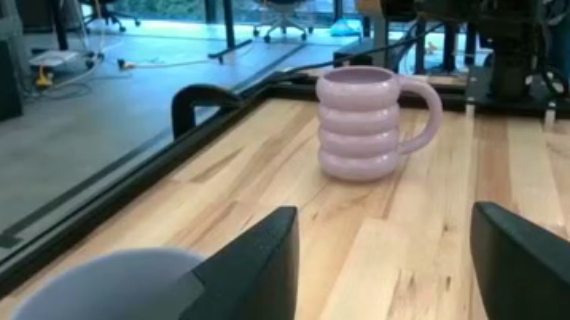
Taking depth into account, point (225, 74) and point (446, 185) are 337.1 centimetres apart.
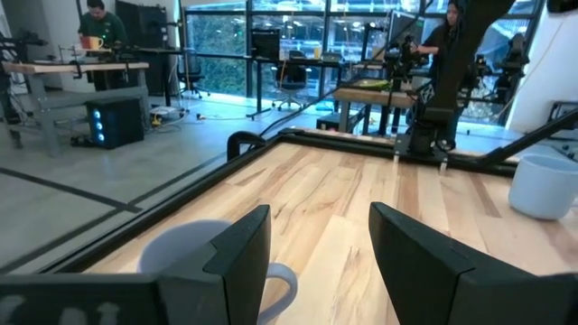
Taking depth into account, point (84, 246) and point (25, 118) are 358.0 centimetres apart.
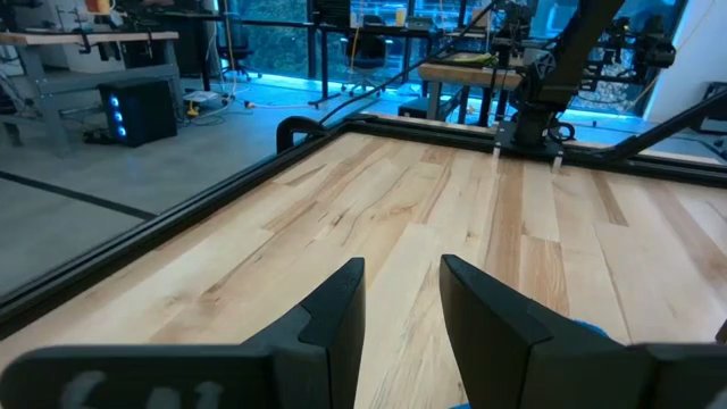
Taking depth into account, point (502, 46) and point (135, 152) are 266.9 centimetres apart.
